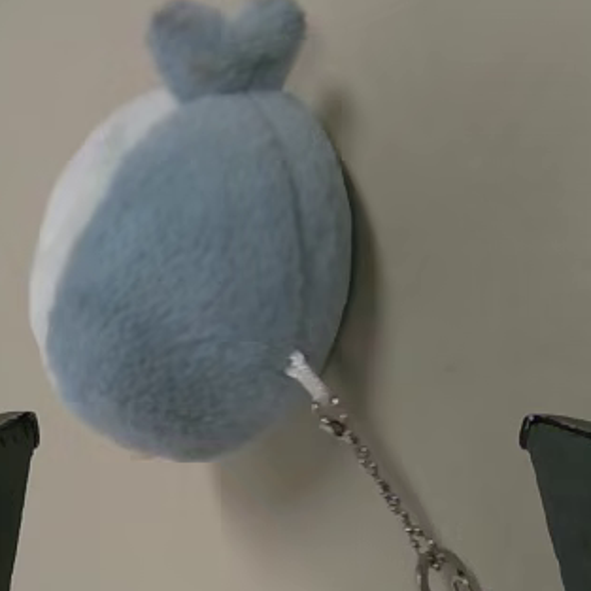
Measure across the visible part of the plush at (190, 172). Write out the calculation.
Actual size: about 9.8 cm
Opposite edges: (190, 2), (190, 459)
Size in the image = 459 - 2 = 457 px
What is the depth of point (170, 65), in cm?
15.5
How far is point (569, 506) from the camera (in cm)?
9.2
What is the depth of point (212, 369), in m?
0.154
